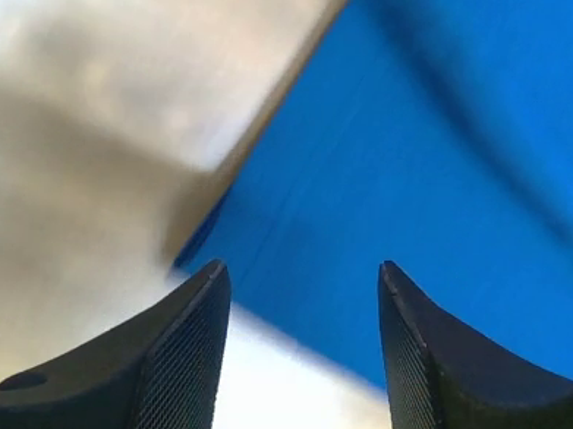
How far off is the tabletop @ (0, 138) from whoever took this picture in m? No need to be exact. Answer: It's about 0.16 m away.
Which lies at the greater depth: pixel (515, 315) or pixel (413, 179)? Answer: Looks like pixel (515, 315).
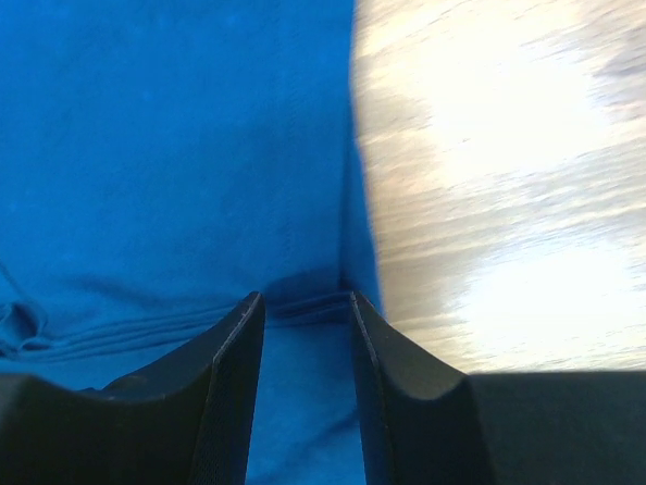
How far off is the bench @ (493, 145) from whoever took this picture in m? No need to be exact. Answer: It's about 0.15 m away.
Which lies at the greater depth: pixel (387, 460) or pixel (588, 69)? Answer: Looks like pixel (588, 69).
